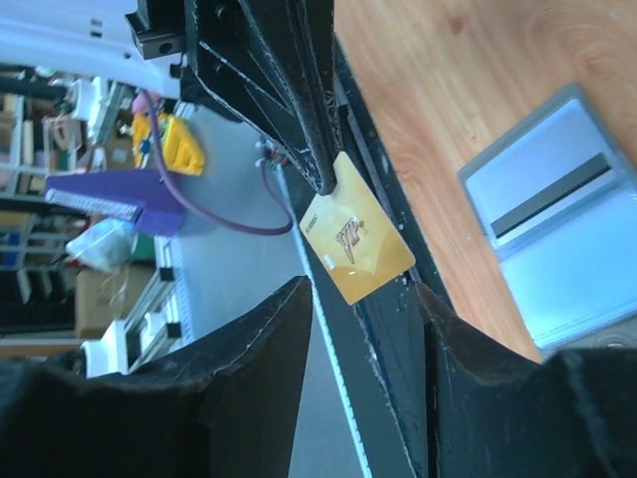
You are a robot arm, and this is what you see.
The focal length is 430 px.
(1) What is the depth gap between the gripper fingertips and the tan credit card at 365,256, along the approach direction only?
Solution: 0.027 meters
